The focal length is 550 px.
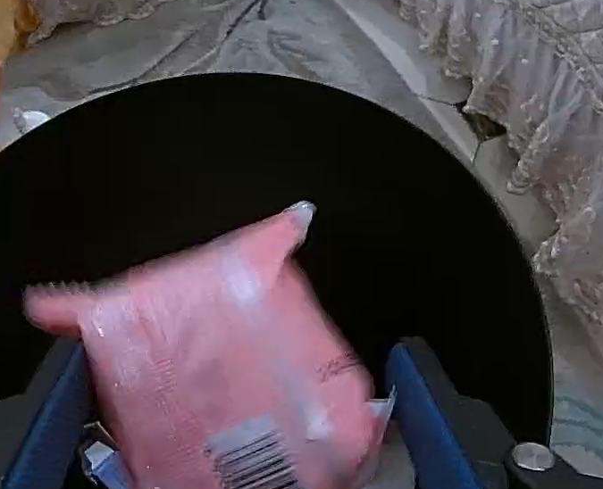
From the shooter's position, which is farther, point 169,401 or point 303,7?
point 303,7

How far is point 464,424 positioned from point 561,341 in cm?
57.8

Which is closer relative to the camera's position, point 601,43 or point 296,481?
point 296,481

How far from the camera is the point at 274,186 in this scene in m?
0.205

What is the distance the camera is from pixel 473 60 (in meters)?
0.666

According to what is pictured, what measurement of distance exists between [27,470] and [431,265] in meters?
0.136

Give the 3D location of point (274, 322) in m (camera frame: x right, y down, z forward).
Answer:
(-0.005, 0.015, 0.108)

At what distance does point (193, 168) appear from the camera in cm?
20.4

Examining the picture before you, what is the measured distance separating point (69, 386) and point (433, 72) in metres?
0.809

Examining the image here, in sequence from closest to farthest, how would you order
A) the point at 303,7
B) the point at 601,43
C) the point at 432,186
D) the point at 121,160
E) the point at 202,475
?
the point at 202,475, the point at 432,186, the point at 121,160, the point at 601,43, the point at 303,7

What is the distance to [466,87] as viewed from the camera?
772mm

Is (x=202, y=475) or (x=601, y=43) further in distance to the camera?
(x=601, y=43)

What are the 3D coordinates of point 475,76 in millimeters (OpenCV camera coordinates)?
(232, -214, 672)

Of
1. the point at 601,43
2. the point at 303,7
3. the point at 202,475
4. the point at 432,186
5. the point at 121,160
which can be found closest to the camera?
the point at 202,475

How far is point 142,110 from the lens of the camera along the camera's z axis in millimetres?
186

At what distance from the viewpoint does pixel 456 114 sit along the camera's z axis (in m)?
0.783

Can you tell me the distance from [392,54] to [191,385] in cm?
84.6

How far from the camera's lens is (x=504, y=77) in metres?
0.604

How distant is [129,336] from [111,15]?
3.418 feet

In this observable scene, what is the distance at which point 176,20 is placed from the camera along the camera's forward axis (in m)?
0.963

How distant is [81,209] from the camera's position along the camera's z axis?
200mm

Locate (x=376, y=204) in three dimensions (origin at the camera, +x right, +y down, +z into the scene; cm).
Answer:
(2.6, -1.3, 18.6)

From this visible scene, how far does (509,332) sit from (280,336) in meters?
0.066
